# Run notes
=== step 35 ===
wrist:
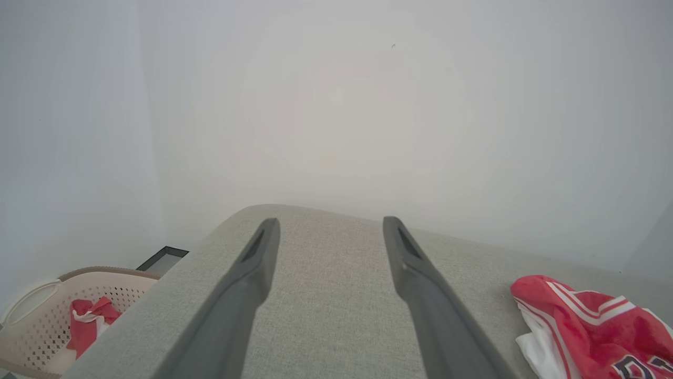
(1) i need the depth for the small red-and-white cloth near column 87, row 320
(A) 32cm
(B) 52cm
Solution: (B)
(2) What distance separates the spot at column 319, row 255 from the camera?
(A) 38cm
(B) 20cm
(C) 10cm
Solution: (A)
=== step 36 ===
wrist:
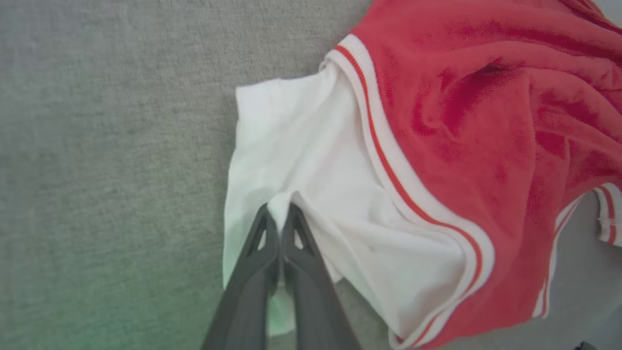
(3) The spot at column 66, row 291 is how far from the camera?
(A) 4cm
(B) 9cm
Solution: (B)
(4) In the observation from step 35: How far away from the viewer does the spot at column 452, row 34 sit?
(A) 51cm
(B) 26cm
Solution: (A)
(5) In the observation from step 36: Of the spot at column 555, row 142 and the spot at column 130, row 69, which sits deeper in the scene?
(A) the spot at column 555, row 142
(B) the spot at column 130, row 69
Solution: (A)
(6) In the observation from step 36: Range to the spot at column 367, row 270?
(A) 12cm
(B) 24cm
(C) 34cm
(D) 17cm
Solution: (A)
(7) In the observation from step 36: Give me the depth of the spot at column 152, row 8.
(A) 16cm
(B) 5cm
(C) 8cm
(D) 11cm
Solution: (D)
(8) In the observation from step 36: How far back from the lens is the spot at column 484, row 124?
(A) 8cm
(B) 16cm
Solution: (B)
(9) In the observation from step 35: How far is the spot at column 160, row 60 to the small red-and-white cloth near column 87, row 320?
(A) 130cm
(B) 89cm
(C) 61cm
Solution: (C)
